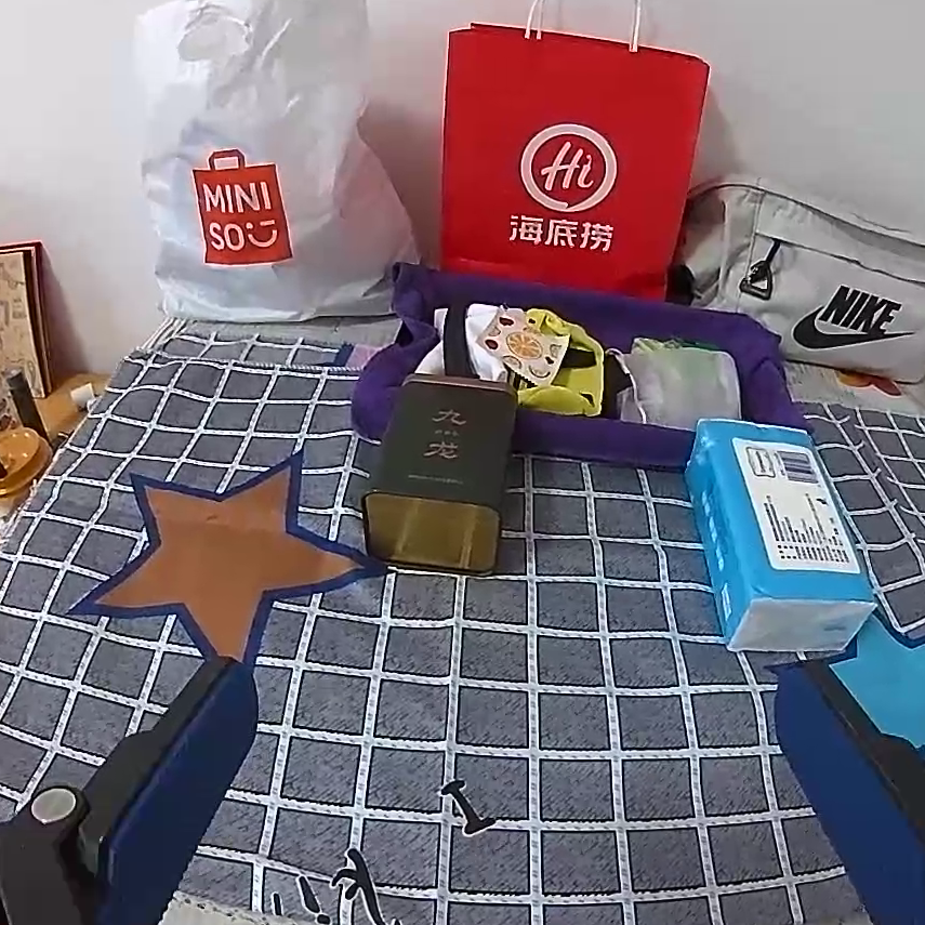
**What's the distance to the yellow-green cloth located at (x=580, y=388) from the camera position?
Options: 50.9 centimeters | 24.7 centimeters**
50.9 centimeters

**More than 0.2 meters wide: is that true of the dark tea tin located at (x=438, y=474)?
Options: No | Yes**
No

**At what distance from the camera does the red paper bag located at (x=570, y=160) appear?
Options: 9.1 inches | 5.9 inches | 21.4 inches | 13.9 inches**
21.4 inches

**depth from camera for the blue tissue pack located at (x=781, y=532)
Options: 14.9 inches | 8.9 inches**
14.9 inches

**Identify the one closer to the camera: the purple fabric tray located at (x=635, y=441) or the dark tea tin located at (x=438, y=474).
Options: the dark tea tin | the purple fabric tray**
the dark tea tin

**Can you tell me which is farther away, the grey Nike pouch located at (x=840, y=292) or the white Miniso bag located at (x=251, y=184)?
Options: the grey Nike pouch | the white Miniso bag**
the grey Nike pouch

